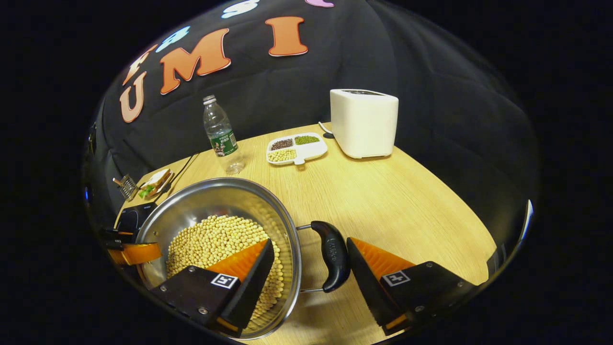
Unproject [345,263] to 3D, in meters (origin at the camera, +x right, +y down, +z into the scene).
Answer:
(0.031, 0.082, 0.106)

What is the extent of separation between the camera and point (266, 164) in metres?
0.397

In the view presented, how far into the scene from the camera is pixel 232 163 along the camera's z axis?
368 mm

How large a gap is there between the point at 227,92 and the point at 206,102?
0.319 m

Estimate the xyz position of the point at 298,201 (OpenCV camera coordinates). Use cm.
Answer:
(-1.8, 5.1, 27.3)

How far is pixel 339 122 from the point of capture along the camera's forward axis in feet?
1.180

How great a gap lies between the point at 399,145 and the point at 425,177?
0.623 m

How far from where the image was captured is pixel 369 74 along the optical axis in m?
0.557

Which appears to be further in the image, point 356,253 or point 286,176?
point 286,176

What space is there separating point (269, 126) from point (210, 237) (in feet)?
1.890

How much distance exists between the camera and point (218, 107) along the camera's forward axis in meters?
0.284

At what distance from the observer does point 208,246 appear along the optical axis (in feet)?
0.594

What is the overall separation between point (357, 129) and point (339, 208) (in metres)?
0.188

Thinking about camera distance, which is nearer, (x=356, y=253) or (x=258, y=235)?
(x=356, y=253)

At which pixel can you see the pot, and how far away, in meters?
(215, 199), 0.226 meters

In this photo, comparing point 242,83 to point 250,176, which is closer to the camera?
point 250,176

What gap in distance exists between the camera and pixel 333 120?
17.26 inches

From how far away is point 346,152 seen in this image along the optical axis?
0.354 metres
